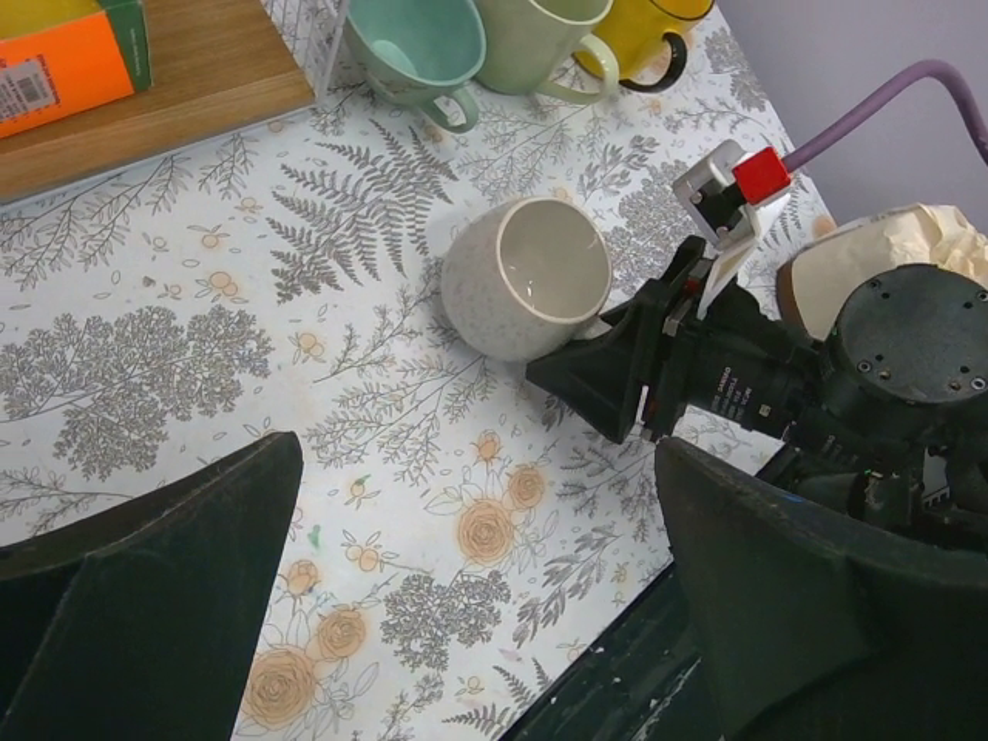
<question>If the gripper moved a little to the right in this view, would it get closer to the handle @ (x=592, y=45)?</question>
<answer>yes</answer>
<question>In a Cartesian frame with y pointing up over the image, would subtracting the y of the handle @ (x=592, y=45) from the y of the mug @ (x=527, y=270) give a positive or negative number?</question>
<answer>negative</answer>
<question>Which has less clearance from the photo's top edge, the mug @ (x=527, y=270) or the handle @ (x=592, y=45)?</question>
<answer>the handle</answer>
